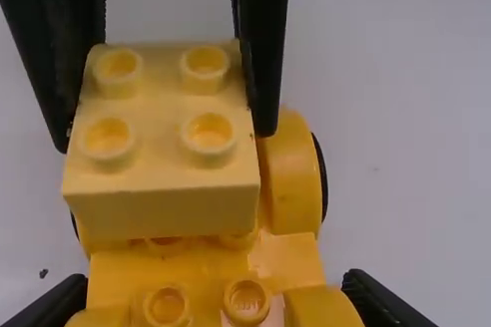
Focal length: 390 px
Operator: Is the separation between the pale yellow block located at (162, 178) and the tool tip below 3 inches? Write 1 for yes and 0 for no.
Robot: 1
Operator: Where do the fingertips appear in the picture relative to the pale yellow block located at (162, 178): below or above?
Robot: below
